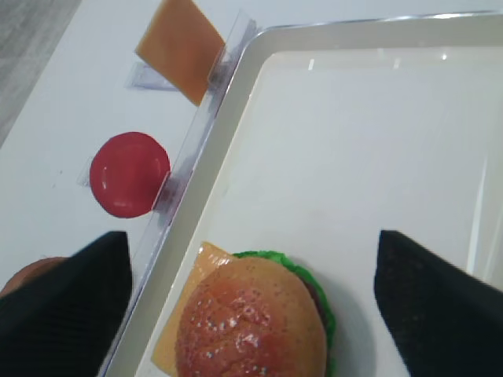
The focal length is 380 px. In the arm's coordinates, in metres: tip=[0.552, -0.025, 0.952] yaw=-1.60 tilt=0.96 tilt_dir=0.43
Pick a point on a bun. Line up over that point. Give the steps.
Bun: pixel (250, 322)
Where the gripper would land: (388, 309)
Gap right in the image ~ -0.048 m
Gap up in the image ~ -0.012 m
Image right, in the arm's axes = (cos(yaw), sin(yaw)) = (cos(-1.60), sin(-1.60)) = (-0.029, -1.000)
Image up, in the arm's axes = (-sin(yaw), cos(yaw)) = (1.000, -0.029)
Move = gap right * image right + gap up * image up = -0.048 * (-0.029, -1.000) + (-0.012) * (1.000, -0.029) = (-0.011, 0.048) m
Target = tip + move = (0.552, -0.025) + (-0.011, 0.048) = (0.541, 0.023) m
Length of the move = sqrt((-0.011)**2 + 0.048**2) = 0.049 m
Lined up to begin with (within 0.02 m)? 0.049 >= 0.02, so no
